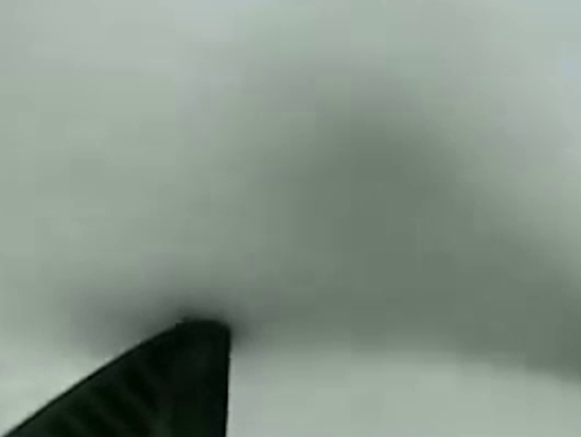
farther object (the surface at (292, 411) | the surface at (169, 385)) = the surface at (292, 411)
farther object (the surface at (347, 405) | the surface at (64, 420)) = the surface at (347, 405)
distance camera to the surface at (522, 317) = 11.4 cm
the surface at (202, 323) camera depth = 11.9 cm
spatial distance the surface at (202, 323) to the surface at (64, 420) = 2.2 cm
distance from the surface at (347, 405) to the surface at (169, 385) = 3.4 cm
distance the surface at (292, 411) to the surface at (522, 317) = 4.0 cm
